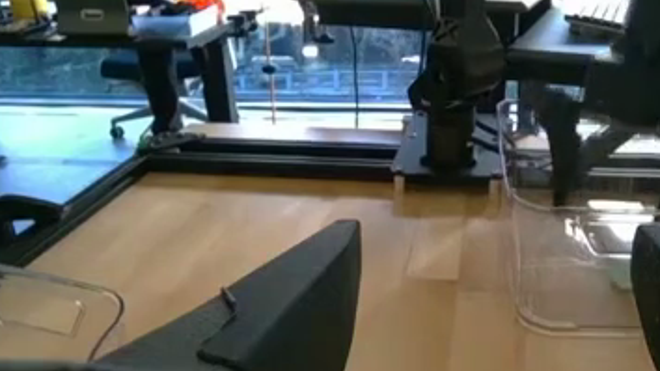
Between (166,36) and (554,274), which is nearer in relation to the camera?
(554,274)

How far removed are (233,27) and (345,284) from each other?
238.4cm

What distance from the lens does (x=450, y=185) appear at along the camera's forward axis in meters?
0.682

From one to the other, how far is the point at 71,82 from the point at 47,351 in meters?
3.602

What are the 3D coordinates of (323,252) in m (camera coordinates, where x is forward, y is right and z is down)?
(0.092, -0.001, 0.010)

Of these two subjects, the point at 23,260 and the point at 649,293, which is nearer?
the point at 649,293

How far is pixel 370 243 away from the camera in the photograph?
59.9cm

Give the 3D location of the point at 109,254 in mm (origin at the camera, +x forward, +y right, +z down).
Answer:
(618, -204, 64)

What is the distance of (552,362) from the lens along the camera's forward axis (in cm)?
42.7

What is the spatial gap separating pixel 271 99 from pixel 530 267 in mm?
2735

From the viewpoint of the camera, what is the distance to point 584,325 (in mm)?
460

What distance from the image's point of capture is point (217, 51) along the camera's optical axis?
2.447 meters

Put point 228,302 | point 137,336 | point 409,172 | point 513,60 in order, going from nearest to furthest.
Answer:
1. point 228,302
2. point 137,336
3. point 409,172
4. point 513,60

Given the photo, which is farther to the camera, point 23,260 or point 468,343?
point 23,260

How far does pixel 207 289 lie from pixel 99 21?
1785mm

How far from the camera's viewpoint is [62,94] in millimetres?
3819

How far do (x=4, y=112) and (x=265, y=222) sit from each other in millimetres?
3824

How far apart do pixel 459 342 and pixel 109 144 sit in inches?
127.04

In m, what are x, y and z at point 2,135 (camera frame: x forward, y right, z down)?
(3.622, -1.756, -0.285)

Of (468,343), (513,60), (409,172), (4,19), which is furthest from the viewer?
(4,19)

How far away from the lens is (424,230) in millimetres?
614

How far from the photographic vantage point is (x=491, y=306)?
49.3cm

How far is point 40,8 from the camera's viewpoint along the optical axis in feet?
7.493
